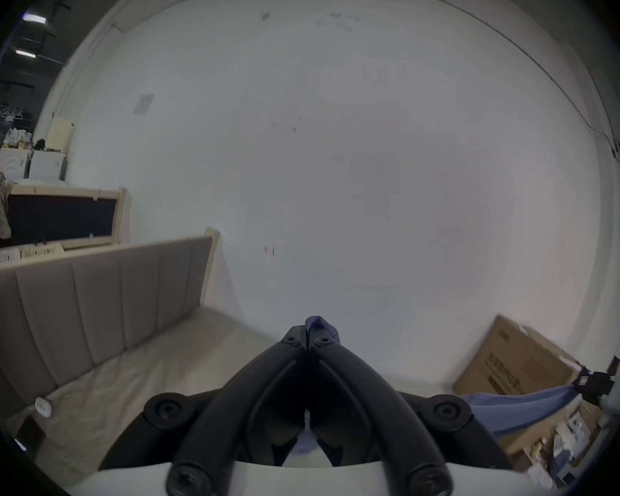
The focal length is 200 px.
Distance of point [408, 233] from the lens, in millimeters? Digits only.
Answer: 772
Distance of point [239, 259] from the lens, in millimeters? Digits only.
Answer: 895
Distance of point [464, 152] from the lens, in millimeters? Digits only.
Answer: 680
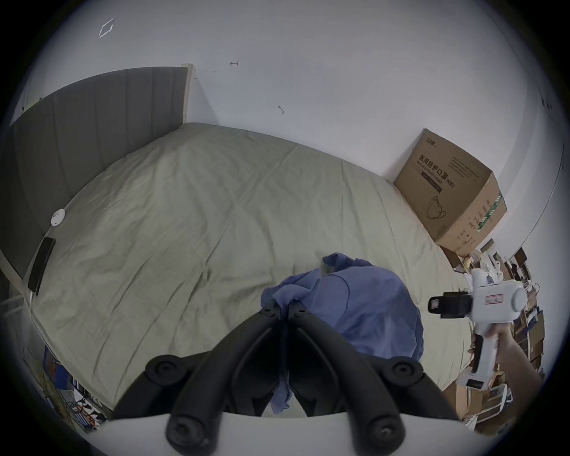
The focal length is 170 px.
Distance of point [196, 309] from the lens, in millimeters? Digits only.
Answer: 212
Distance of point [229, 312] from the lens, in millimeters? Digits only.
Answer: 226
Distance of point [304, 219] from the lens, in millimeters? Digits only.
Answer: 428
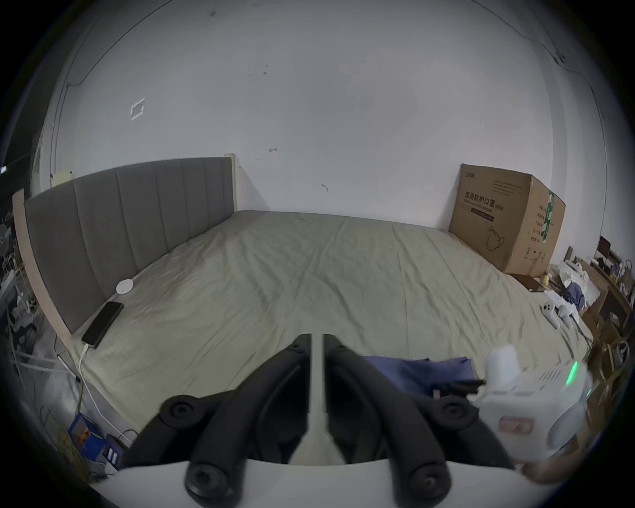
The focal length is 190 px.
Distance of point [281, 193] from the lens, in millimeters? Digits only.
Answer: 1136
Distance of point [392, 238] from the lens, in millimeters? Digits only.
Answer: 834
Distance of point [423, 119] from the lens, in millimeters? Digits only.
Answer: 847
